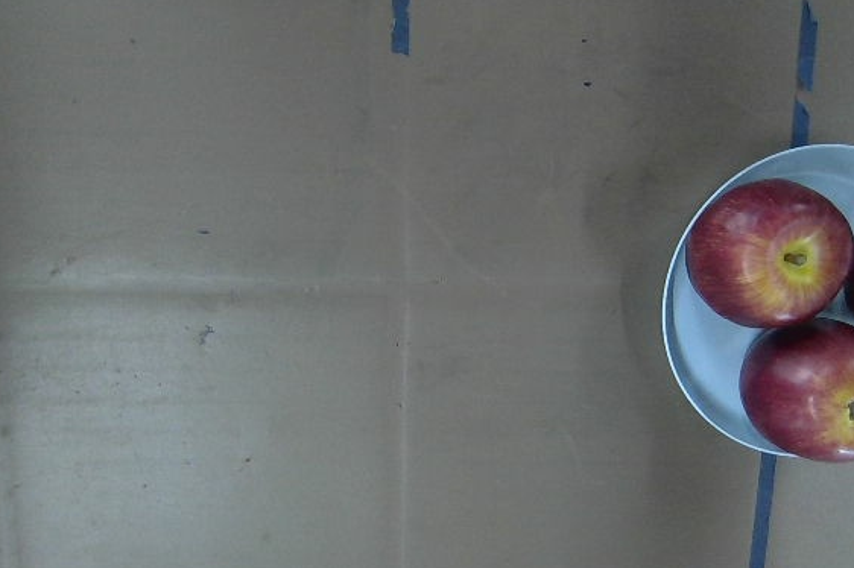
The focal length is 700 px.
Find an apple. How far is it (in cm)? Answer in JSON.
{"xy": [769, 248], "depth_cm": 35.2}
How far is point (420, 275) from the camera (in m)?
0.418
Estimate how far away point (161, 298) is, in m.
0.417
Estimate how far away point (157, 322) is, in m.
0.420
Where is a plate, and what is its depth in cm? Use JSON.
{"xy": [705, 345], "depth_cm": 42.0}
